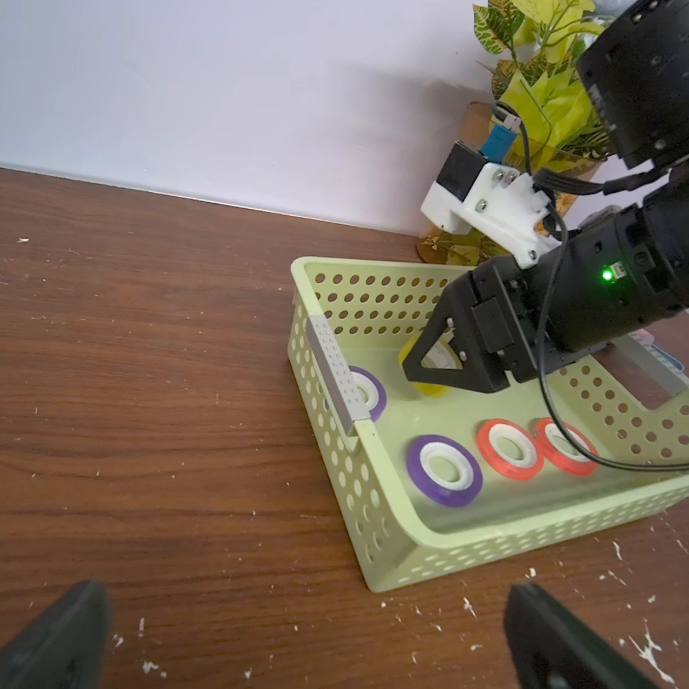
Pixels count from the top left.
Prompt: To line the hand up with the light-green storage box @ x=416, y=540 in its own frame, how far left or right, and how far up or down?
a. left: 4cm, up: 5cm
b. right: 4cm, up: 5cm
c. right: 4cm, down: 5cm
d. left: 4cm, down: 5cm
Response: c

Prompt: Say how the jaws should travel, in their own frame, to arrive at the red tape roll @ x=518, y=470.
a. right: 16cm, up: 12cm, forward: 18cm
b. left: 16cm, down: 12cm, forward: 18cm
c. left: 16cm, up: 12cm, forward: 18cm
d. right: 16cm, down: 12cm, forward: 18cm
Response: d

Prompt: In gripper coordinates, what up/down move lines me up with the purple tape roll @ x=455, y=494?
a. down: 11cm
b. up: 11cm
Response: a

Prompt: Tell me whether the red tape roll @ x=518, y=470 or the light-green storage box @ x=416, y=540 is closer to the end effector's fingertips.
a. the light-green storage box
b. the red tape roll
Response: a

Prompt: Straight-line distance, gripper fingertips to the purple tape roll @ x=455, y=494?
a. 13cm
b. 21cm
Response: b

